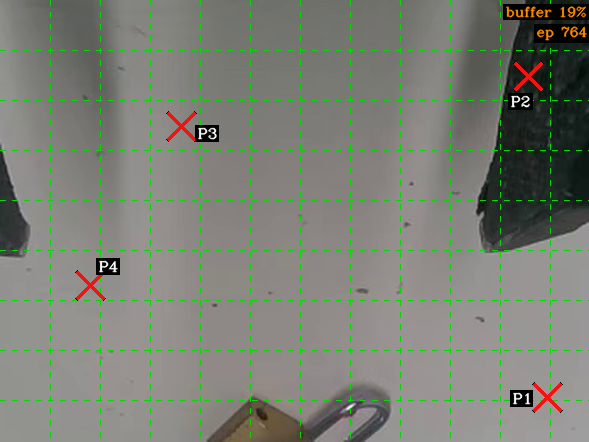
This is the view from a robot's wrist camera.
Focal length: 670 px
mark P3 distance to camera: 14.0 cm
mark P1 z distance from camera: 18.1 cm
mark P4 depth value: 15.7 cm
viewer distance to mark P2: 8.3 cm
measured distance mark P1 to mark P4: 12.6 cm
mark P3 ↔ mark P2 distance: 7.7 cm
